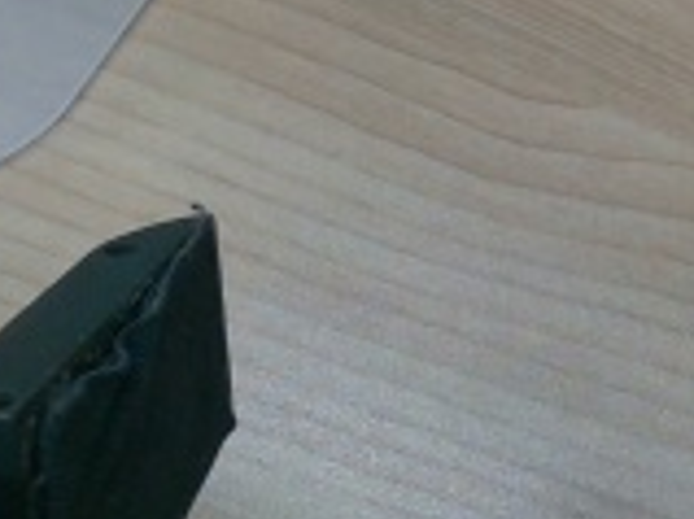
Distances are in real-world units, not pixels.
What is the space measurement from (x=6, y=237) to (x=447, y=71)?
0.08 meters

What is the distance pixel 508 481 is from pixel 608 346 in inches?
1.09

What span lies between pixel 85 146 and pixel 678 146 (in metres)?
0.10

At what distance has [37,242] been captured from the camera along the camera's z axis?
154 millimetres

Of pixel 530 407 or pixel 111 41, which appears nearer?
pixel 530 407

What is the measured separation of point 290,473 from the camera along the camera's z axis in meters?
0.14

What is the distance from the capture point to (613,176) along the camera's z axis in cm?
16.3

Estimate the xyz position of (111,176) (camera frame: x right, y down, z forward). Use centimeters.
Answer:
(-3.7, -1.4, 16.0)

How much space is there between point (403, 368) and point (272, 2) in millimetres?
73

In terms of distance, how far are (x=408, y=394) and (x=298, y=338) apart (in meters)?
0.02

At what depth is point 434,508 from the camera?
139mm

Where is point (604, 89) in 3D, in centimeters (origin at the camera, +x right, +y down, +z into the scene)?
(4.8, -3.2, 17.0)

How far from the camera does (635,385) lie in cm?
14.7

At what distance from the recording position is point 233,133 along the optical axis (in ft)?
0.54

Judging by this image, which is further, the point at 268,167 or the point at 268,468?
the point at 268,167

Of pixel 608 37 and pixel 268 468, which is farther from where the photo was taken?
pixel 608 37

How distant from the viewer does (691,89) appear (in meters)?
0.17

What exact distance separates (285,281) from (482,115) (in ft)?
0.15

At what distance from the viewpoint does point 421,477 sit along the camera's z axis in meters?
0.14

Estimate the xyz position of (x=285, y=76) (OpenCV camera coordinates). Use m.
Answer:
(-0.010, -0.032, 0.169)

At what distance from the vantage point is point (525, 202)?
0.16 metres
